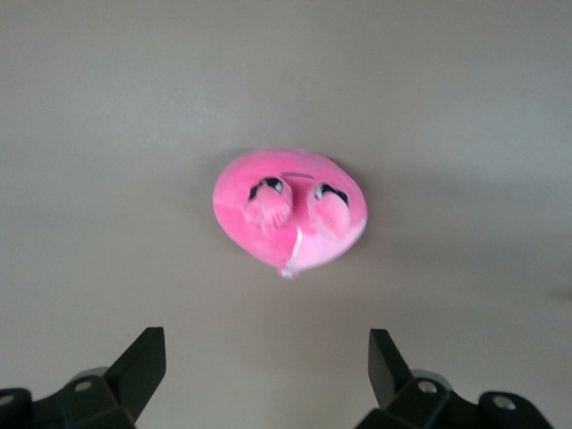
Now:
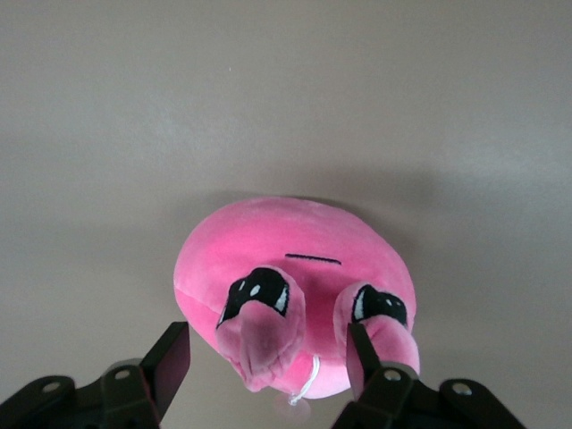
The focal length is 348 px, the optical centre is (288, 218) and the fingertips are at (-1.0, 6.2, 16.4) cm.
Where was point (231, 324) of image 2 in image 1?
[252, 202]
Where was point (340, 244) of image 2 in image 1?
[314, 168]
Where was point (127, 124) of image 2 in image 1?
[174, 104]
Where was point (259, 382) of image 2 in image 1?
[268, 226]
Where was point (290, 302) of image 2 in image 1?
[283, 189]
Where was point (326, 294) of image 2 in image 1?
[304, 193]
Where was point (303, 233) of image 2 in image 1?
[292, 162]
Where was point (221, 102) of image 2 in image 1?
[238, 87]
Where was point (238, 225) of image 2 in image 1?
[252, 160]
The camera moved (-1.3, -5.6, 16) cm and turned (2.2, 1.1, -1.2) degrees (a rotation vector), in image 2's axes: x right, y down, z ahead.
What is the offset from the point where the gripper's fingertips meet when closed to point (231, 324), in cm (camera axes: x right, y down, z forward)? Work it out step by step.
In image 1: (252, 202)
Lens distortion: small
Corrected for the turn = (252, 202) rotated by (-2.2, -1.1, 1.2) degrees = (245, 215)
Shift in y = 215 - 324 = -109 px
Pixels from centre = 215 - 218 = -3 px
Depth = (focal length * move down - pixels from centre * move ahead) / shift = (348 * (-5.6) - (-3) * 16) / (-109) = (-1948.8 - (-48)) / (-109) = -1900.8 / (-109) = 17.4 cm
Right of the camera = (x - centre x) * depth / focal length = (231 - 288) * 17.4 / 348 = -2.9 cm
Down from the camera = (y - centre y) * depth / focal length = (324 - 218) * 17.4 / 348 = 5.3 cm
From the fingertips = (right, down, depth) - fingertips = (-2.9, 5.3, 17.4) - (-1.0, 6.2, 16.4) = (-1.9, -0.9, 1.0) cm
Is that point where the fingertips would close? maybe
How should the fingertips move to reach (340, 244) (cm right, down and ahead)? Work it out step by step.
In image 1: (314, 168)
Lens distortion: small
Corrected for the turn = (314, 168) rotated by (-2.2, -1.1, 1.2) degrees = (308, 182)
Shift in y = 182 - 244 = -62 px
Pixels from centre = 182 - 218 = -36 px
Depth = (focal length * move down - pixels from centre * move ahead) / shift = (348 * (-5.6) - (-36) * 16) / (-62) = (-1948.8 - (-576)) / (-62) = -1372.8 / (-62) = 22.1 cm
Right of the camera = (x - centre x) * depth / focal length = (340 - 288) * 22.1 / 348 = 3.3 cm
Down from the camera = (y - centre y) * depth / focal length = (244 - 218) * 22.1 / 348 = 1.7 cm
From the fingertips = (right, down, depth) - fingertips = (3.3, 1.7, 22.1) - (-1.0, 6.2, 16.4) = (4.3, -4.5, 5.7) cm
Is that point where the fingertips would close? no
